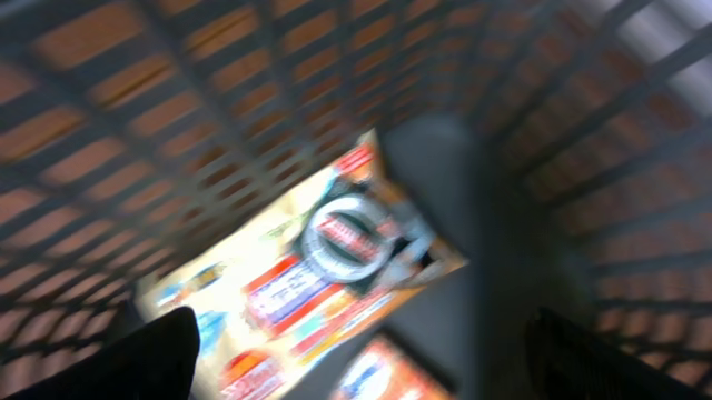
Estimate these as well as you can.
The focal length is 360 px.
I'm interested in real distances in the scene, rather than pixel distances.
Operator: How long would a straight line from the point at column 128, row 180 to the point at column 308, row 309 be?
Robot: 5.6 inches
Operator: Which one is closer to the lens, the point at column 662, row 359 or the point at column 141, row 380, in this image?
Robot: the point at column 141, row 380
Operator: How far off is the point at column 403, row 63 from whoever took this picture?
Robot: 9.3 inches
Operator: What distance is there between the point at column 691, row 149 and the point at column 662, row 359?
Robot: 5.1 inches
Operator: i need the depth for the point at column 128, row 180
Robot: 6.7 inches
